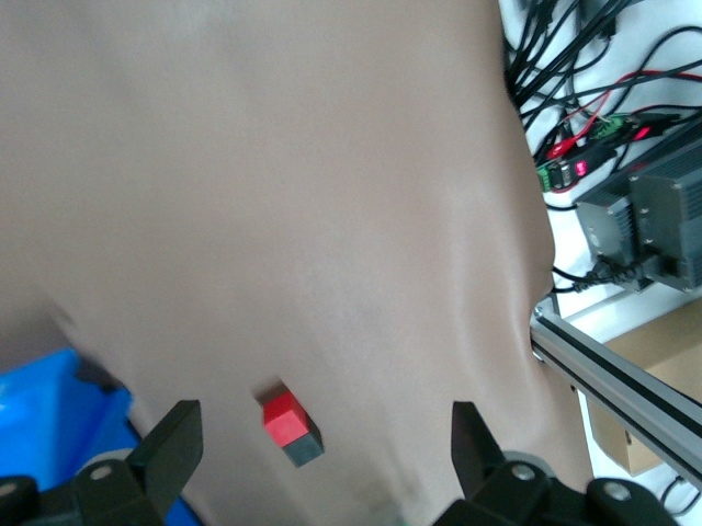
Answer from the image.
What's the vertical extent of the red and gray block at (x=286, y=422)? Approximately 1.4 in.
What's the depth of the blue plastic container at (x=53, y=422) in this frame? Approximately 11.2 in.
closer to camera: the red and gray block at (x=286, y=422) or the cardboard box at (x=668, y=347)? The red and gray block.
